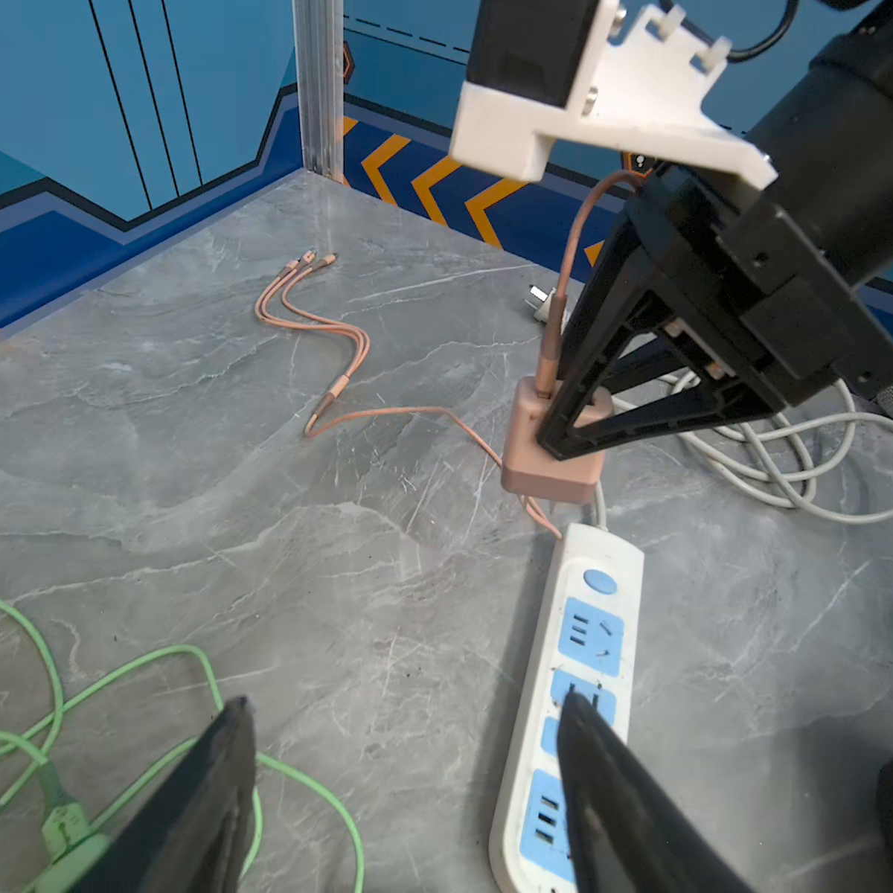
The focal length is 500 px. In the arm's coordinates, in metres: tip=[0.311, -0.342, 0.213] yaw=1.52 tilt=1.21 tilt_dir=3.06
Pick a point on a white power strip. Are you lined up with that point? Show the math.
White power strip: at (583, 655)
Going straight down, the gripper lands at: (373, 844)
Offset right in the picture ≈ 0.112 m
Offset up in the picture ≈ 0.077 m
Picture right, in the arm's axes = (cos(yaw), sin(yaw)) = (cos(1.52), sin(1.52)) = (0.051, 0.999)
Picture up, in the arm's axes = (-sin(yaw), cos(yaw)) = (-0.999, 0.051)
Move = offset right × picture right + offset up × picture up = 0.112 × (0.051, 0.999) + 0.077 × (-0.999, 0.051) = (-0.071, 0.116) m
Target = tip + move = (0.311, -0.342) + (-0.071, 0.116) = (0.240, -0.226) m
Length of the move = √((-0.071)² + 0.116²) = 0.136 m
Lined up (within 0.02 m)? 0.136 ≥ 0.02, so no
